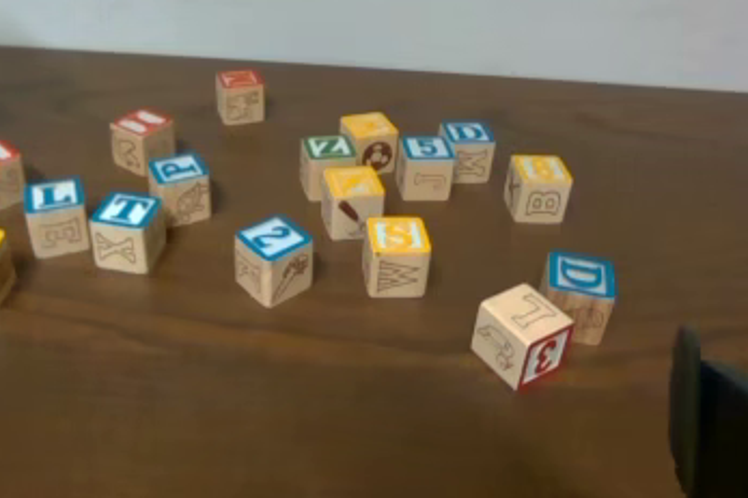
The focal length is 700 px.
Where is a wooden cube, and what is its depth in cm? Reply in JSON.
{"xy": [520, 343], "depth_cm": 30.1}
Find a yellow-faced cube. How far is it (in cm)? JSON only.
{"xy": [539, 182], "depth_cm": 40.5}
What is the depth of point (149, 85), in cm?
57.3
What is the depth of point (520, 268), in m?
0.385
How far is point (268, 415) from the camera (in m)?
0.297
